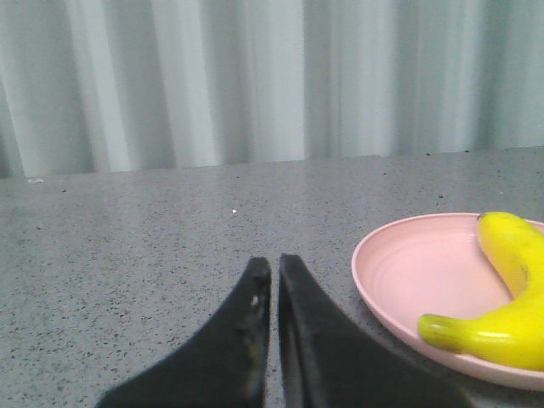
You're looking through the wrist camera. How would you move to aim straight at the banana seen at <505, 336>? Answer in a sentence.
The alignment correction needed for the banana seen at <505, 336> in the gripper's frame is 4.9 inches to the right and 3.2 inches down.

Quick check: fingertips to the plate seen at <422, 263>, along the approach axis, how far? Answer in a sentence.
The remaining forward travel before the fingers are even with the plate seen at <422, 263> is 8.7 inches.

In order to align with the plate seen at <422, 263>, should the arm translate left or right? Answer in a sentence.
The lateral correction needed for the plate seen at <422, 263> is to the right.

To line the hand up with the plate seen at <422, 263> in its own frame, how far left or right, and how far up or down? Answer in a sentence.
The gripper should go 5.3 inches to the right and 4.7 inches down.

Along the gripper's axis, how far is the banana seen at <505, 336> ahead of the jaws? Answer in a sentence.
Looking down the gripper's axis, the fingertips are behind the banana seen at <505, 336> by 3.3 inches.

